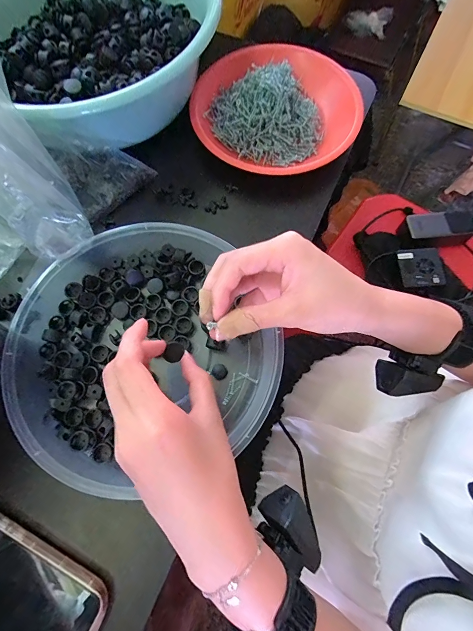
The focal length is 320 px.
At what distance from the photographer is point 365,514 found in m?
0.311

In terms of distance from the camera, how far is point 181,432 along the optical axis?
0.189 meters

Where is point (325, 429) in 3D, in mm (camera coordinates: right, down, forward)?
(112, 144, 403)

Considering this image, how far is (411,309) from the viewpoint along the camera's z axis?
0.244 meters

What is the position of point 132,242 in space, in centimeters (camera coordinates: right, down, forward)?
(-10.9, -7.6, 33.3)

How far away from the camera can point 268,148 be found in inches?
14.52

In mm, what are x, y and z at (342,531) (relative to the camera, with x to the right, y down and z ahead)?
(113, 231, 342)

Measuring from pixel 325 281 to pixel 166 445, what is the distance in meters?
0.145

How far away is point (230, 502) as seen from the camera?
0.651 feet

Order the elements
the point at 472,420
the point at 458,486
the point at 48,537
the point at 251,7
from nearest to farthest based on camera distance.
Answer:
1. the point at 458,486
2. the point at 472,420
3. the point at 48,537
4. the point at 251,7

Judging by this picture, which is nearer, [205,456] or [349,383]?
[205,456]

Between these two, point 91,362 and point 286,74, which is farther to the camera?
point 286,74

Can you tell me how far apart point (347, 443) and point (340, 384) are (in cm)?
8.7

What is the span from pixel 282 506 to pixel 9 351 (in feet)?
0.867

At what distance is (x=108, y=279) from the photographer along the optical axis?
0.327 m

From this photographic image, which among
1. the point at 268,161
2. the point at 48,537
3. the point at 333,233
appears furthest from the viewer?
the point at 333,233

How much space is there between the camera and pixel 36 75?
0.325 m

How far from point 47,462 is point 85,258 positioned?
0.199m

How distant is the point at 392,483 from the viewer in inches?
11.63

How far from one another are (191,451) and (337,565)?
0.276m

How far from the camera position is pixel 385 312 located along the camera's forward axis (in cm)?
23.4

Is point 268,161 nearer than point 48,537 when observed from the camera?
No

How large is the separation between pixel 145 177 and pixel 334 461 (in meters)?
0.399
